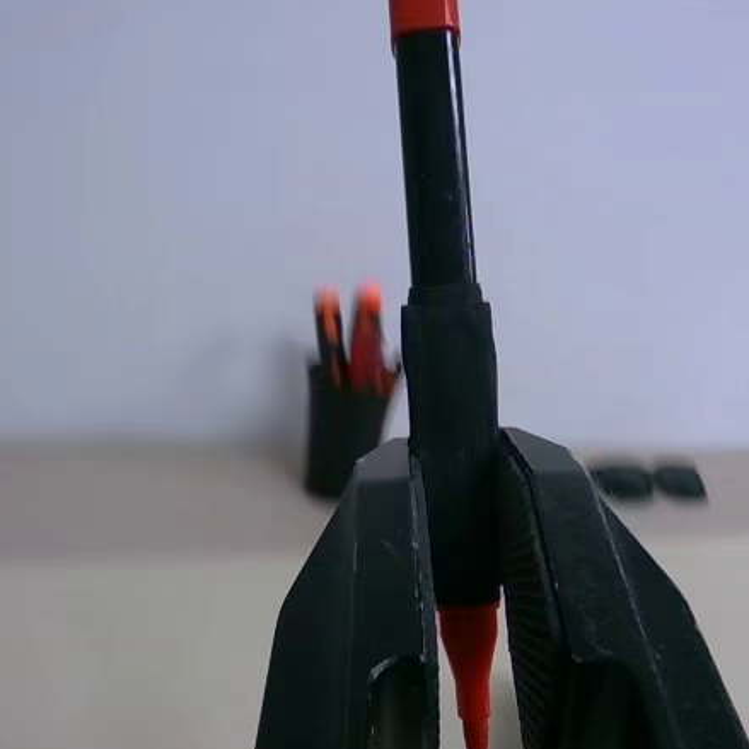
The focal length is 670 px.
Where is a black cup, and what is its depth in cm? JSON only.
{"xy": [347, 418], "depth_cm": 53.6}
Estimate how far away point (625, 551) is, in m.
0.070
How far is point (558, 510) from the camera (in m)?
0.075
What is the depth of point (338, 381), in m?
0.522
